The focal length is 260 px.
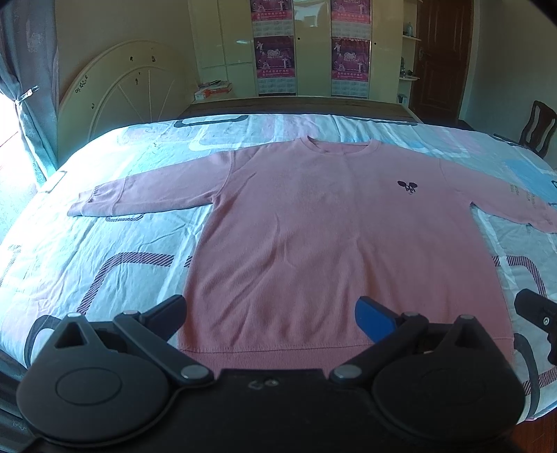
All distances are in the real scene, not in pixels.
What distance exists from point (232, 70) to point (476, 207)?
2.592 meters

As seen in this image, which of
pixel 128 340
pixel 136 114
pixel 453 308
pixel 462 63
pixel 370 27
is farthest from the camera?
pixel 462 63

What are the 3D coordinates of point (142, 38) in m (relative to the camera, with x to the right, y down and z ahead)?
(-0.891, -1.362, 1.232)

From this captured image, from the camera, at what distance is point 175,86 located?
5.817 feet

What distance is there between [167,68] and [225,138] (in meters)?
1.562

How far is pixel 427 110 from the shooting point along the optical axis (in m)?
2.680

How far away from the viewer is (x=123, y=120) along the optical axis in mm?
1218

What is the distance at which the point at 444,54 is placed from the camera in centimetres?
207.9

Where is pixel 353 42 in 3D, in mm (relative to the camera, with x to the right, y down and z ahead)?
(794, -1895, 1927)

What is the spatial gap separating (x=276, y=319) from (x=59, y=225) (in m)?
0.537

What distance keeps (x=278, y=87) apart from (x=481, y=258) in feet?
8.451

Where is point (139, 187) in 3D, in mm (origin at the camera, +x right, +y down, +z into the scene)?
(-305, -112, 535)

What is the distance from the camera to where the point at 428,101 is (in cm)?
258.7

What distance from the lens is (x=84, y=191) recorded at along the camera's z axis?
0.541m

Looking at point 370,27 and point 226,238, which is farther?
point 370,27

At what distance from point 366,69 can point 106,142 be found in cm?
247.2

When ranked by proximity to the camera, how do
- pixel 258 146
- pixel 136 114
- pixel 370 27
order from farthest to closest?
1. pixel 370 27
2. pixel 136 114
3. pixel 258 146

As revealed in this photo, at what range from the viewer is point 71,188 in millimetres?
553

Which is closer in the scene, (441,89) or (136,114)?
(136,114)

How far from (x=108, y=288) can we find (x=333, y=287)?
1.129 feet

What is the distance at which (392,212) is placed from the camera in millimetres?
422

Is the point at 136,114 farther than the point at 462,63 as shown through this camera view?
No

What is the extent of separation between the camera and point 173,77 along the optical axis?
5.648 ft
